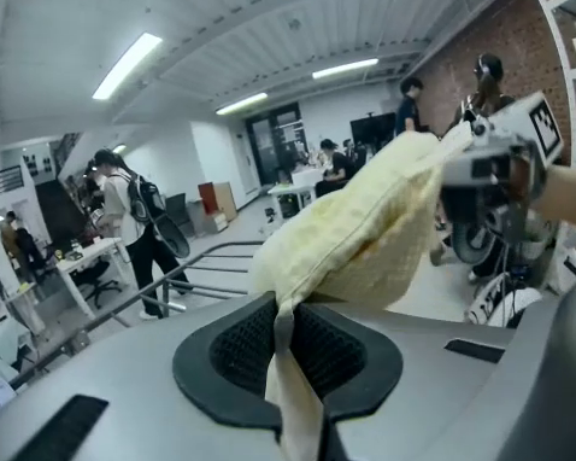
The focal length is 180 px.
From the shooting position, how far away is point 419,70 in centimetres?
253.2

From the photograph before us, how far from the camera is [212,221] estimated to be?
342.1 cm

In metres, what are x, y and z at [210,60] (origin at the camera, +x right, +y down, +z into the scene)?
(-1.152, -2.489, 1.871)

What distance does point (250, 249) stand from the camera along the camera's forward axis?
2.599 meters

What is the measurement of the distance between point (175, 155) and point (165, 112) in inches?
40.40

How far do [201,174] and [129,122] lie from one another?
1898 mm

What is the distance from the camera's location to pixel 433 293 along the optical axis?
1.174 meters

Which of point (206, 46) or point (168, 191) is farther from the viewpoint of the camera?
point (168, 191)

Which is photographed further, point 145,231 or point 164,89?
point 164,89

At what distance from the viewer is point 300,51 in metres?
2.190

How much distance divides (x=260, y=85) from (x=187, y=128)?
1.831 meters

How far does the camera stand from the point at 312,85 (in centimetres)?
344.4

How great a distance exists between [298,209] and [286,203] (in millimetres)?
304

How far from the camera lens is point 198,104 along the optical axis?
3232mm

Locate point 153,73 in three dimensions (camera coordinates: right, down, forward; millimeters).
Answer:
(-1825, -2069, 1535)

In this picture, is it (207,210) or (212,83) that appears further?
(207,210)

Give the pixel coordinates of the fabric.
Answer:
(363, 234)

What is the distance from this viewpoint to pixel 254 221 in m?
3.726
